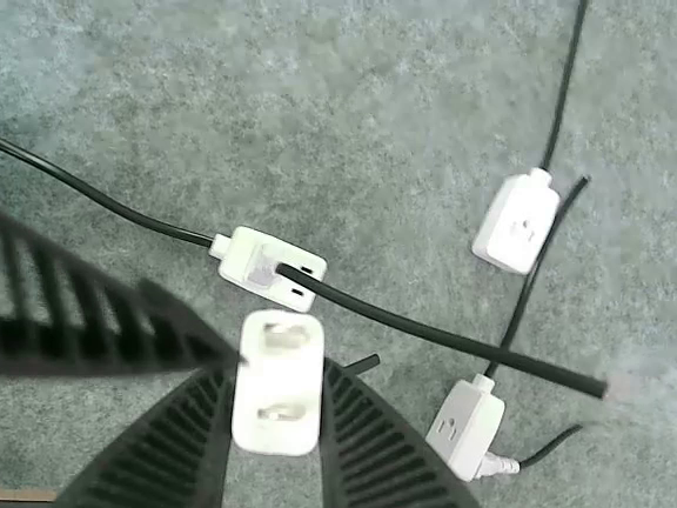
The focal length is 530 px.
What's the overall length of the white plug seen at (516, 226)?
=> 59 mm.
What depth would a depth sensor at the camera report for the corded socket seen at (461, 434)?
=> 290 mm.
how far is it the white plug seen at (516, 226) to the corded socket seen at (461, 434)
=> 118 mm.
